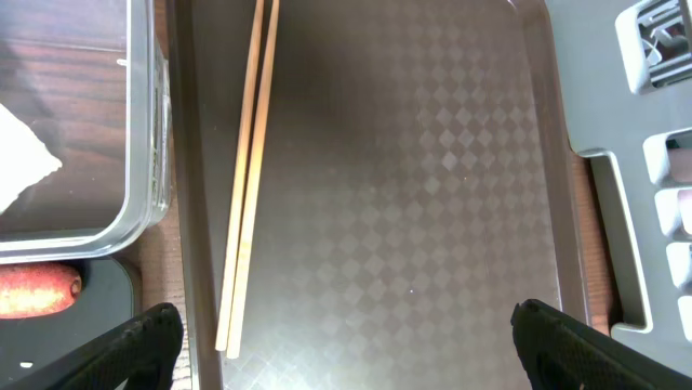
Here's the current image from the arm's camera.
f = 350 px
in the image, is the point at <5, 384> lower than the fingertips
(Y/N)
Y.
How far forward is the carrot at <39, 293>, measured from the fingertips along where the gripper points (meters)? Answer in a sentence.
Moving straight along its axis, the tool tip reaches the level of the carrot at <39, 293> after 0.066 m.
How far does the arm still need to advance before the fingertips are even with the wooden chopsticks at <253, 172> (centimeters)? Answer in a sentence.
The remaining forward travel before the fingers are even with the wooden chopsticks at <253, 172> is 14.2 cm.
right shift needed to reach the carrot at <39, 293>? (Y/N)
N.
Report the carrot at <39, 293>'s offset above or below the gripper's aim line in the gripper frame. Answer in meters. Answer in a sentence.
In gripper coordinates, the vertical correction needed to align with the carrot at <39, 293> is 0.050 m down.
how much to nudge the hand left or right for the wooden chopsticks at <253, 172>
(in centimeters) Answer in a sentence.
The arm's lateral step to align the jaws with the wooden chopsticks at <253, 172> is 6.2 cm left.
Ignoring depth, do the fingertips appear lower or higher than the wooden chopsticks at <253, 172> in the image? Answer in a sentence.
The fingertips are lower in the image.
